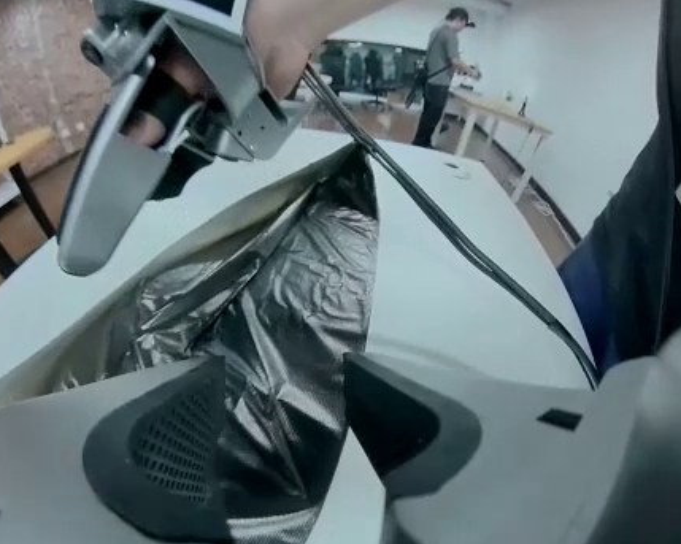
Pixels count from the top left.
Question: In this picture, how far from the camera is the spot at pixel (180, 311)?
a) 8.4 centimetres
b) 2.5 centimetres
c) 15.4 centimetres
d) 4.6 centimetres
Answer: c

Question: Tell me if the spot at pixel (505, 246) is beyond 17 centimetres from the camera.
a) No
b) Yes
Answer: b

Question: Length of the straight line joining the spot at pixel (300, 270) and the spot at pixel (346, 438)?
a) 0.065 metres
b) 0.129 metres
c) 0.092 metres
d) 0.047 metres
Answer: b

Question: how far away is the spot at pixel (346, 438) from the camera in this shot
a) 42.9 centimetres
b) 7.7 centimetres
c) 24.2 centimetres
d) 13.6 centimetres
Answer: d

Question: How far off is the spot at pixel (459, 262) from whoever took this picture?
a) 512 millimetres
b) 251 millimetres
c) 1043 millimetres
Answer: b

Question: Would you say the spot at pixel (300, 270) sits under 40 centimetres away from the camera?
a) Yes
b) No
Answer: a

